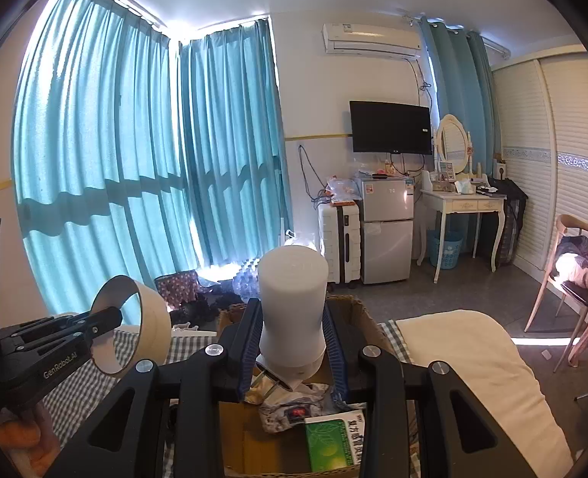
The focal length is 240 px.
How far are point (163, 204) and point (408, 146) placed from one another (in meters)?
2.039

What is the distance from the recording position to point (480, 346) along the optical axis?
0.350 meters

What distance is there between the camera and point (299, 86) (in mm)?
1676

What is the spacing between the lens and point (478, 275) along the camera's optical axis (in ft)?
5.223

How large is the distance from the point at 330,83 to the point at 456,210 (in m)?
1.425

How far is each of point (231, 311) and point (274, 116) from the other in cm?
181.4

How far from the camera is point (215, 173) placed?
1992mm

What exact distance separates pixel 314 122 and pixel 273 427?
1.954 meters

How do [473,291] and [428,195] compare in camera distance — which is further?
[428,195]

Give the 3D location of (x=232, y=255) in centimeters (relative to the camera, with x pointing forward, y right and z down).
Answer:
(223.5, -59.7, 15.6)

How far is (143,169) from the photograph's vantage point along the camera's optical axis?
1.392m

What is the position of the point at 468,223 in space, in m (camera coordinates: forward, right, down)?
(1.846, 1.701, -0.166)

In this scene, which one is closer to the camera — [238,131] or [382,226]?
[382,226]

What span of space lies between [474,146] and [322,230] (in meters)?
1.705

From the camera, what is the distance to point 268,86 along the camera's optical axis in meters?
1.714

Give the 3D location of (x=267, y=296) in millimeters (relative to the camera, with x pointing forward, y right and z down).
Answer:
(100, -12, 25)

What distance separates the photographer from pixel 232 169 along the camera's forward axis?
1.979m

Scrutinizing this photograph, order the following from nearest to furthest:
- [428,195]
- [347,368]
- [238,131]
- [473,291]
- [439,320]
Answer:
[347,368]
[439,320]
[473,291]
[428,195]
[238,131]

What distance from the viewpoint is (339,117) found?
1733 millimetres

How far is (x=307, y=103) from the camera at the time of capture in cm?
171.9

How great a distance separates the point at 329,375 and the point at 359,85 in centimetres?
203.2

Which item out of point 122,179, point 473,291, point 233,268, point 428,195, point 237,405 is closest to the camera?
point 237,405
